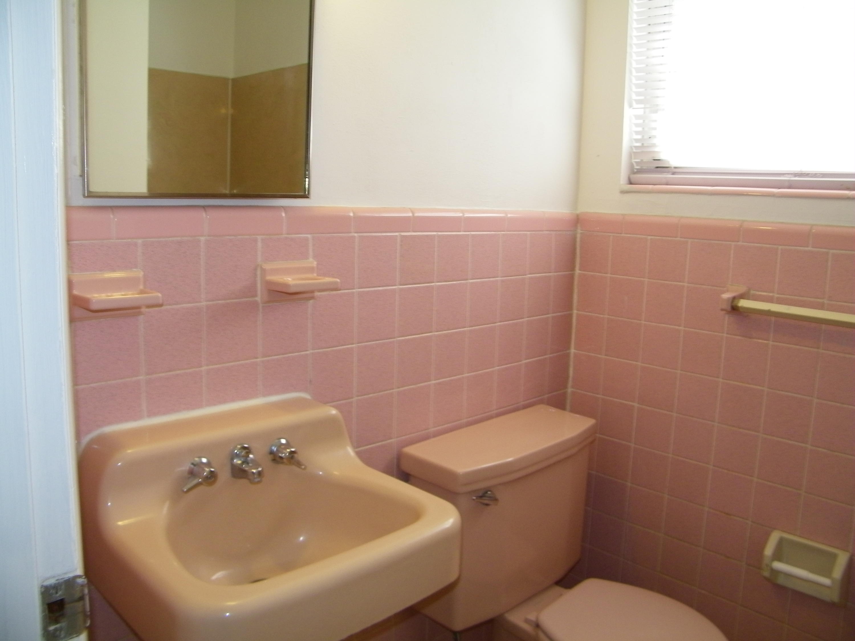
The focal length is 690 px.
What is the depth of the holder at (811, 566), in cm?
156.8
